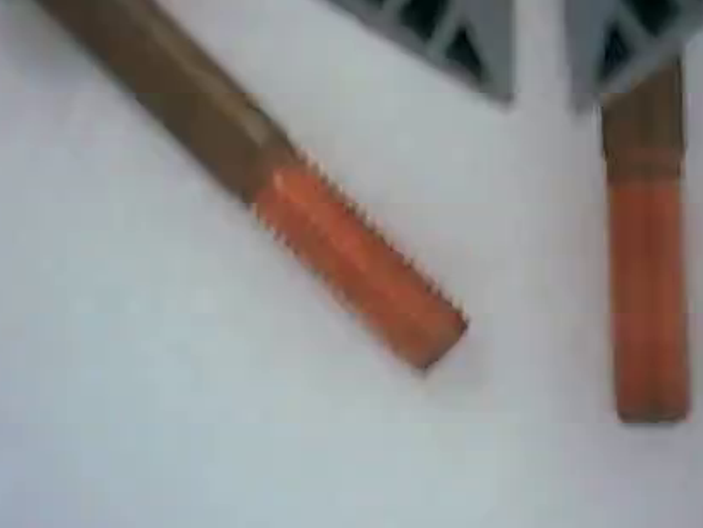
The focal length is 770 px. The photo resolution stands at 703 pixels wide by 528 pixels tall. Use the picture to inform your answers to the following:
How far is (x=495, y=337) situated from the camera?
21.0 centimetres

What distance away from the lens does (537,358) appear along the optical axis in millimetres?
210

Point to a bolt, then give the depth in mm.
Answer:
(183, 104), 185 mm

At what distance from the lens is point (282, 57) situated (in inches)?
8.30

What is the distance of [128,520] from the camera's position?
0.698 ft

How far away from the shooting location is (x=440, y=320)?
0.186 m

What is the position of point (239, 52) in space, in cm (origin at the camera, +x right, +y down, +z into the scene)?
(-3.1, -5.8, 21.1)

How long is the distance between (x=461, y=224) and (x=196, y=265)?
0.073 m

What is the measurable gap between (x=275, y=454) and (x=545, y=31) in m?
0.134

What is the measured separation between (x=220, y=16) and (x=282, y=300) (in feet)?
0.261

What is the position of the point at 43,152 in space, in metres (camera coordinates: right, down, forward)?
(-0.086, -0.031, 0.212)

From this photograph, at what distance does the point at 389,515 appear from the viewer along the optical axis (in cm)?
21.1

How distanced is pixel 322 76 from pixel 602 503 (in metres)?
0.135

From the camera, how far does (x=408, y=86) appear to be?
21.0 centimetres

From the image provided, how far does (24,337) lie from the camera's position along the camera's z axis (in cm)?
21.3
